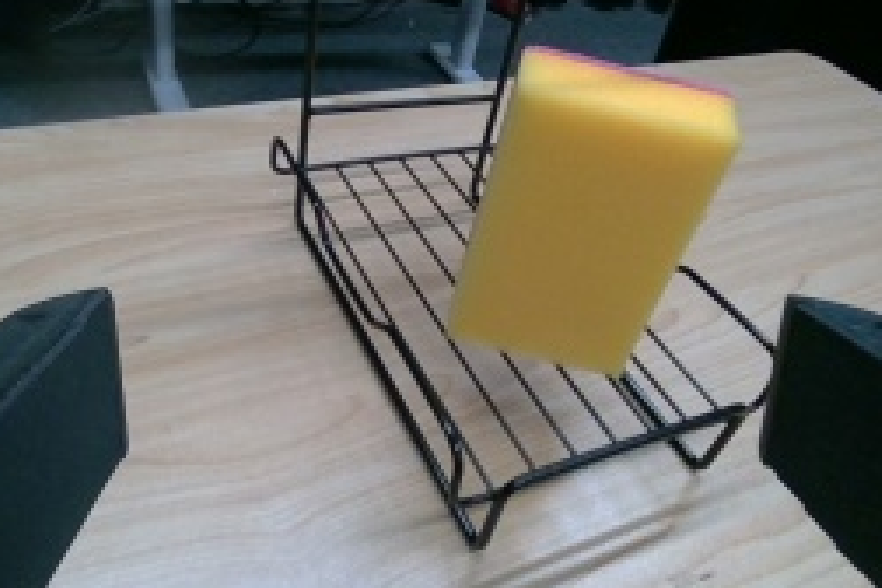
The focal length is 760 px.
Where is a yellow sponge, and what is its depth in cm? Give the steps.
Position in the image: (617, 145)
Edge pixels: (488, 187), (687, 243)
Apparent span = √((687 − 488)² + (243 − 187)²) = 207 px
Real span ≈ 6.7 cm
Depth = focal length × real span / apparent span = 760 × 6.7 / 207 = 24.6 cm
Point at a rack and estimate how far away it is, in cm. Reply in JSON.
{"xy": [512, 418], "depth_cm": 31.8}
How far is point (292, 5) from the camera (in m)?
2.145
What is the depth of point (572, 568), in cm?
27.1
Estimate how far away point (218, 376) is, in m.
0.313
